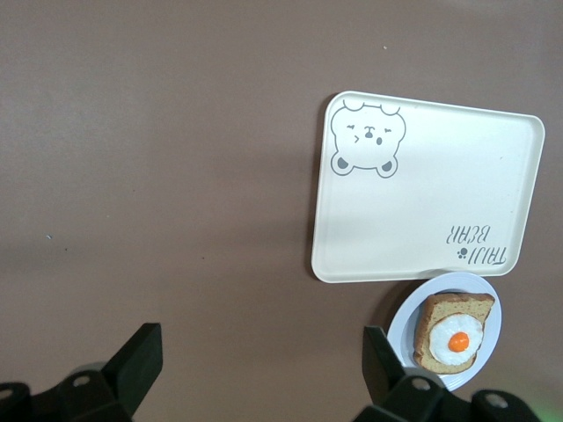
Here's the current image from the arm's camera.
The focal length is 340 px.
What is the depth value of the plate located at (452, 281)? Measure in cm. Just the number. 52.8
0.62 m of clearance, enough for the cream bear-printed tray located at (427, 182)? yes
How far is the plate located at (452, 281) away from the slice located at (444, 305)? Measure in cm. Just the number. 4.0
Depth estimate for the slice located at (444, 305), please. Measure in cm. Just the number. 51.5
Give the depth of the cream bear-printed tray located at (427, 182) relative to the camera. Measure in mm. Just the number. 513
